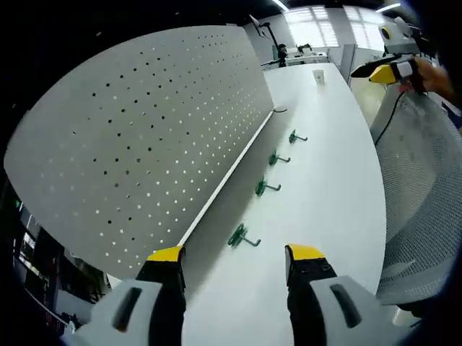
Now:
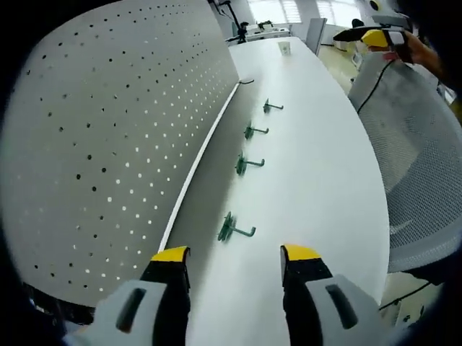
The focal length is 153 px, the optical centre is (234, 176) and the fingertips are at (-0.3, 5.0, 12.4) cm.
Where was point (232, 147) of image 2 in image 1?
[256, 172]
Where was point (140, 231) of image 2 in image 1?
[159, 236]
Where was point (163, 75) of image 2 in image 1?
[203, 102]
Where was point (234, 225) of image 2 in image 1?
[245, 234]
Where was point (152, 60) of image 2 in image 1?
[194, 88]
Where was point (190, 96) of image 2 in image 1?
[226, 123]
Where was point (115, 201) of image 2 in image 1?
[143, 208]
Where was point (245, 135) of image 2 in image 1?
[268, 162]
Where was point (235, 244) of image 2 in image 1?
[242, 251]
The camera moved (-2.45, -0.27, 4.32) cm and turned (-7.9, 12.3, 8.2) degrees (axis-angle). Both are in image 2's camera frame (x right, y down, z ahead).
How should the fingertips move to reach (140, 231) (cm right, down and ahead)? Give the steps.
Match in image 1: (159, 236)
Lens distortion: too large to triangulate
Estimated depth: about 18.1 cm
Right of the camera: about -13.6 cm
Down from the camera: about 8.1 cm
From the fingertips = (right, down, depth) - fingertips = (-13.6, 8.1, 18.1) - (-0.3, 5.0, 12.4) = (-13.3, 3.1, 5.7) cm
If I closed now, would that point be between the fingertips? no
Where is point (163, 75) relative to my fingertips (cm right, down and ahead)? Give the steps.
Match in image 1: (203, 102)
Lens distortion: too large to triangulate
Estimated depth: about 19.2 cm
Right of the camera: about -11.7 cm
Down from the camera: about -16.7 cm
From the fingertips = (right, down, depth) - fingertips = (-11.7, -16.7, 19.2) - (-0.3, 5.0, 12.4) = (-11.4, -21.7, 6.8) cm
If I closed now, would that point be between the fingertips? no
